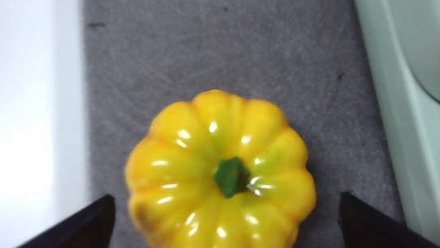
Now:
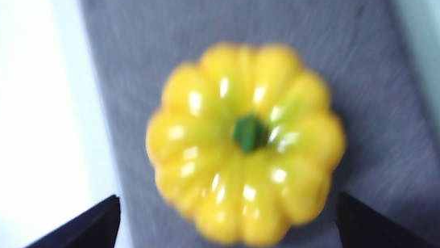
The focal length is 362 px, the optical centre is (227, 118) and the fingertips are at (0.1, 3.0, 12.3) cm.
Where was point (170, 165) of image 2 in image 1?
[147, 193]
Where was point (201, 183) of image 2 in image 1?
[176, 216]
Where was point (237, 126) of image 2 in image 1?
[220, 168]
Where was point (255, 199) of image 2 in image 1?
[226, 240]
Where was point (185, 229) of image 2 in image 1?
out of view
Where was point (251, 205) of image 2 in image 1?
[220, 245]
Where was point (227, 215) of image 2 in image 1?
out of view
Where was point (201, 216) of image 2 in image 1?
out of view
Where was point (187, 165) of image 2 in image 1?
[164, 196]
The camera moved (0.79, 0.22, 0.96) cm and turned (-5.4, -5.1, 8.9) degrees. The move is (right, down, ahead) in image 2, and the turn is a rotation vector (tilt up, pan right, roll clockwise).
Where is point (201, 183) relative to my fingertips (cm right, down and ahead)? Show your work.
Same point in image 1: (176, 216)
Lens distortion: small
Without the rotation = (176, 216) rotated by (5.4, 5.1, -8.9) degrees = (222, 184)
Shift in x = 222 - 201 = 21 px
Pixels from centre = 222 - 227 = -5 px
Depth = (focal length × move right - pixels from centre × move ahead) / shift = (362 × 0.79 - (-5) × 0.96) / 21 = (285.98 - (-4.8)) / 21 = 290.78 / 21 = 13.8 cm
Right of the camera = (x - centre x) × depth / focal length = (201 - 227) × 13.8 / 362 = -1.0 cm
Down from the camera = (y - centre y) × depth / focal length = (183 - 118) × 13.8 / 362 = 2.5 cm
From the fingertips = (right, down, depth) - fingertips = (-1.0, 2.5, 13.8) - (0.1, 3.0, 12.3) = (-1.1, -0.5, 1.5) cm
Between the fingers? no
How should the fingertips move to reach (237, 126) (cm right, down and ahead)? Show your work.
Same point in image 1: (220, 168)
Lens distortion: small
Without the rotation = (220, 168) rotated by (5.4, 5.1, -8.9) degrees = (257, 132)
Shift in x = 257 - 237 = 20 px
Pixels from centre = 257 - 227 = 30 px
Depth = (focal length × move right - pixels from centre × move ahead) / shift = (362 × 0.79 - 30 × 0.96) / 20 = (285.98 - 28.8) / 20 = 257.18 / 20 = 12.9 cm
Right of the camera = (x - centre x) × depth / focal length = (237 - 227) × 12.9 / 362 = 0.4 cm
Down from the camera = (y - centre y) × depth / focal length = (126 - 118) × 12.9 / 362 = 0.3 cm
From the fingertips = (right, down, depth) - fingertips = (0.4, 0.3, 12.9) - (0.1, 3.0, 12.3) = (0.3, -2.7, 0.6) cm
Between the fingers? no
